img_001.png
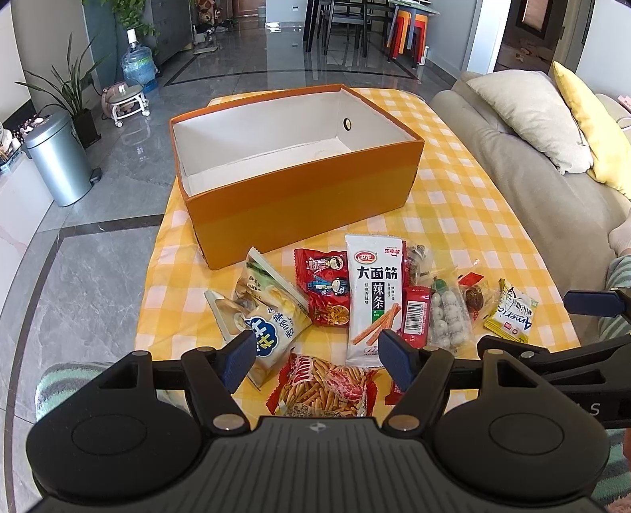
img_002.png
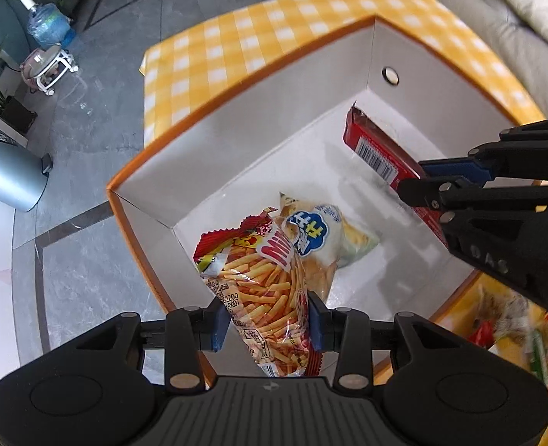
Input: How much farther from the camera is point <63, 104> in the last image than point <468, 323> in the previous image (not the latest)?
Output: 79.1 cm.
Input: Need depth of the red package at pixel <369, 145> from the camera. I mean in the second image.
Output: 17.4 cm.
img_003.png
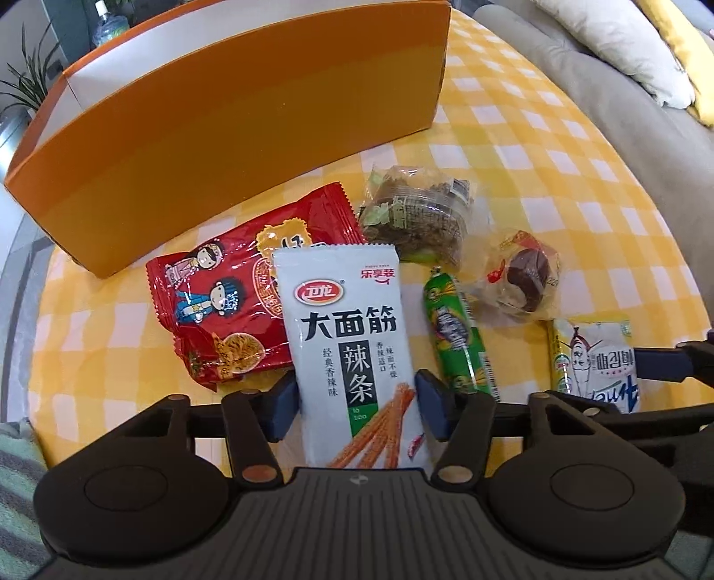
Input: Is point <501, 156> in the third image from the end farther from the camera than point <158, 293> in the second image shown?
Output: Yep.
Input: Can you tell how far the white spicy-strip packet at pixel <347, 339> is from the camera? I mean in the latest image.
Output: 13.5 cm.
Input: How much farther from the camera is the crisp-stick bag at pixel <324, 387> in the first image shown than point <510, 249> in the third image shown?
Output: 4.8 cm.
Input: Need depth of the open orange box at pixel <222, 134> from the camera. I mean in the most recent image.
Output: 16.1 cm.
